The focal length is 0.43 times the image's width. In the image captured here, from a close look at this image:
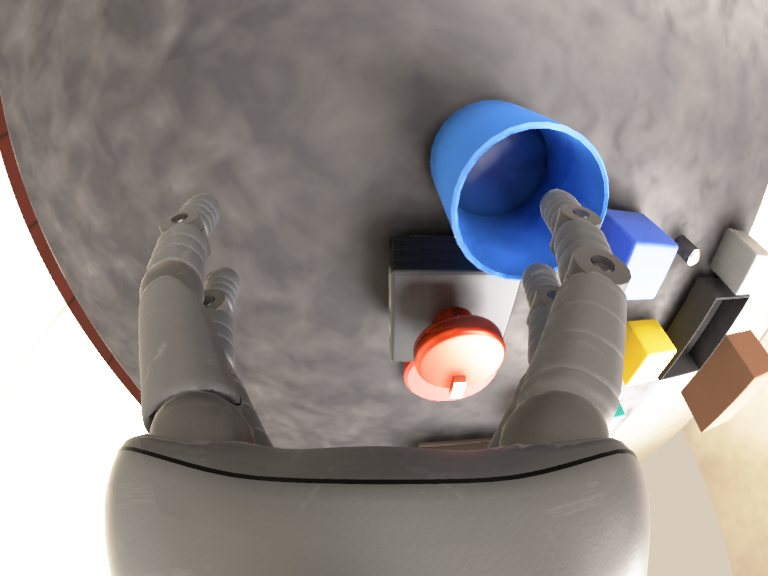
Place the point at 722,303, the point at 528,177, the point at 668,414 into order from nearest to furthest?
the point at 528,177 < the point at 722,303 < the point at 668,414

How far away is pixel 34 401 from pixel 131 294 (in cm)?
17.1

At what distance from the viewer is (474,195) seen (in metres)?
0.201

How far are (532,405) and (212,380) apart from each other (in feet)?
0.173

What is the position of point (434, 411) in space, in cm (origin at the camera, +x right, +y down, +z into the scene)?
(5.9, 14.4, 36.6)

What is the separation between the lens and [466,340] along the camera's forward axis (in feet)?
0.554

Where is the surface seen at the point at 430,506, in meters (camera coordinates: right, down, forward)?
(0.005, 0.022, 0.028)

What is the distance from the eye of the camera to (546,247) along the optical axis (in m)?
0.167

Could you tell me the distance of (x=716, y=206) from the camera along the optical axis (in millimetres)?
193

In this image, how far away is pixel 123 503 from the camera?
2.5 centimetres

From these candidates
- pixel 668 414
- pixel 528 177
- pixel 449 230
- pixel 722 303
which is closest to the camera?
pixel 528 177

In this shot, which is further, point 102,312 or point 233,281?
point 102,312

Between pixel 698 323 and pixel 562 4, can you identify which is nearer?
pixel 562 4

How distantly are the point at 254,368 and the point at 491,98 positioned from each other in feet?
1.028

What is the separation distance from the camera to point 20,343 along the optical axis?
0.180 metres

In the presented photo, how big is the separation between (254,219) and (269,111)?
0.076 metres

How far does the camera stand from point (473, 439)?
404 mm

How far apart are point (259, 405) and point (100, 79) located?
367mm

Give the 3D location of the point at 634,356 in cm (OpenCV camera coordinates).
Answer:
(25.0, 6.8, 26.1)

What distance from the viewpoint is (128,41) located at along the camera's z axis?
125 millimetres

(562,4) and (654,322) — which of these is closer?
(562,4)

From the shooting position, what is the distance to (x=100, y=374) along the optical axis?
29.9 centimetres

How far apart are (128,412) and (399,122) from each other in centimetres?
48.1
